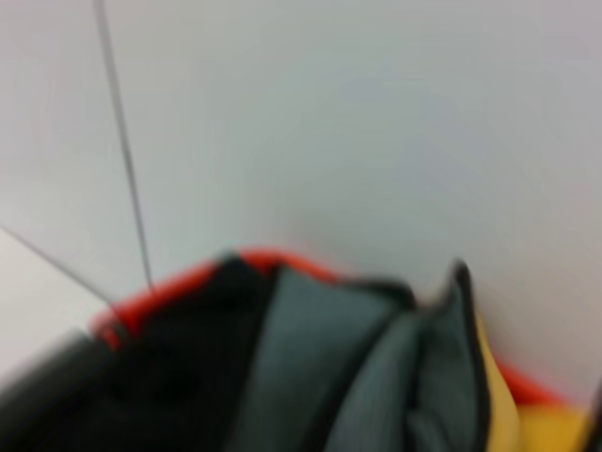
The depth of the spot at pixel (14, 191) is 70.2 centimeters.
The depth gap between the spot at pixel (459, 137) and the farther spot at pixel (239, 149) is 11.6 centimeters.
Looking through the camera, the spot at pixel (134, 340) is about 35.7 centimeters away.
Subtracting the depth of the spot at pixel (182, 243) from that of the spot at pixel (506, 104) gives -24.4 centimeters.
